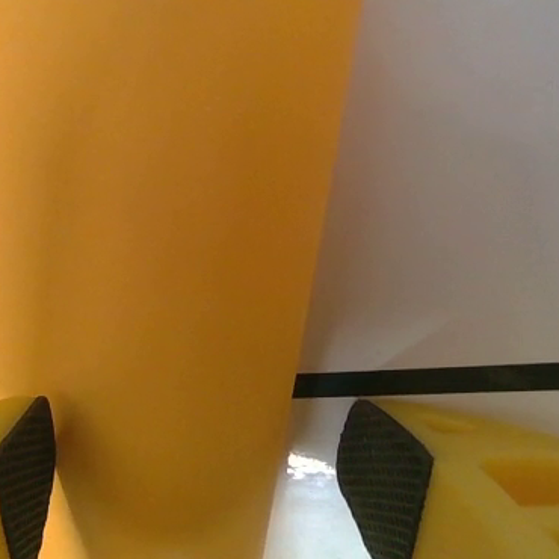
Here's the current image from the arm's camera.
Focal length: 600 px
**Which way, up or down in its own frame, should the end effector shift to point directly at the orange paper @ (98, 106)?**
Up

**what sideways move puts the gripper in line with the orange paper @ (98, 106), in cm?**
Left by 1.6 centimeters

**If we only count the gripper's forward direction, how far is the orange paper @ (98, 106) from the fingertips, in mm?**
19 millimeters

